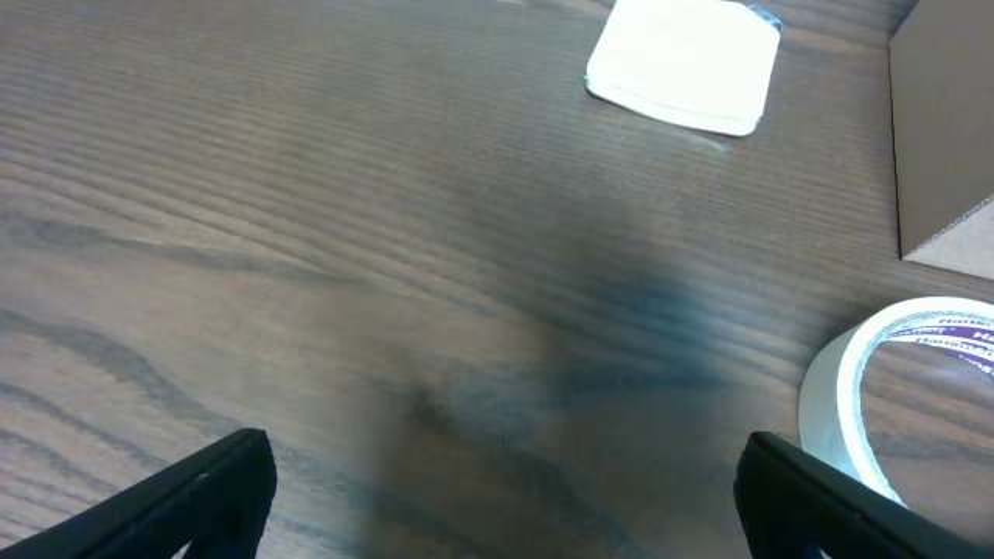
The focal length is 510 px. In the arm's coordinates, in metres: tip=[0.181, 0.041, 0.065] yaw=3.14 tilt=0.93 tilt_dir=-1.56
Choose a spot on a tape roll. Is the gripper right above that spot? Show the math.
Tape roll: pixel (948, 323)
Going straight down, the gripper lands at: (499, 493)
Offset right in the picture ≈ 0.153 m
Offset up in the picture ≈ 0.052 m
Picture right, in the arm's axes = (cos(yaw), sin(yaw)) = (cos(3.14), sin(3.14)) = (-1.000, 0.002)
Picture up, in the arm's axes = (-sin(yaw), cos(yaw)) = (-0.002, -1.000)
Move = offset right × picture right + offset up × picture up = 0.153 × (-1.000, 0.002) + 0.052 × (-0.002, -1.000) = (-0.153, -0.052) m
Goal = tip + move = (0.181, 0.041) + (-0.153, -0.052) = (0.028, -0.011) m
Length of the move = √((-0.153)² + (-0.052)²) = 0.162 m
Lined up (within 0.02 m)? 0.162 ≥ 0.02, so no
